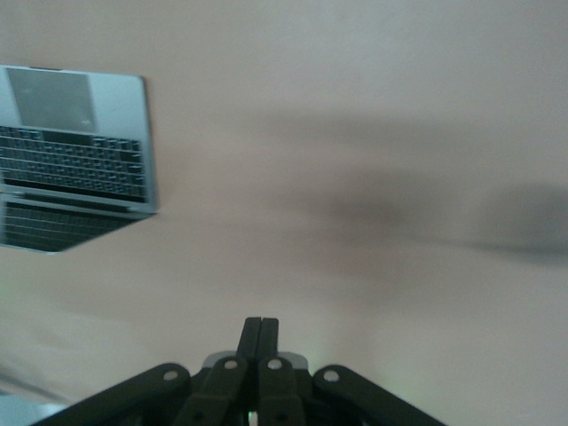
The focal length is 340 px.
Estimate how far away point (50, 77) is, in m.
0.498
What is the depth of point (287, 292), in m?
0.586
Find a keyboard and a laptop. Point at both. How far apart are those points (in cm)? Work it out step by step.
Keyboard: at (85, 164), depth ≈ 54.8 cm
Laptop: at (77, 181), depth ≈ 56.4 cm
Offset across the image ≈ 3.4 cm
Depth offset = 56.4 - 54.8 = 1.6 cm
Distance = √(offset across the image² + depth offset²) = √(3.4² + 1.6²) = 3.8 cm
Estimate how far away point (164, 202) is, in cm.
55.7
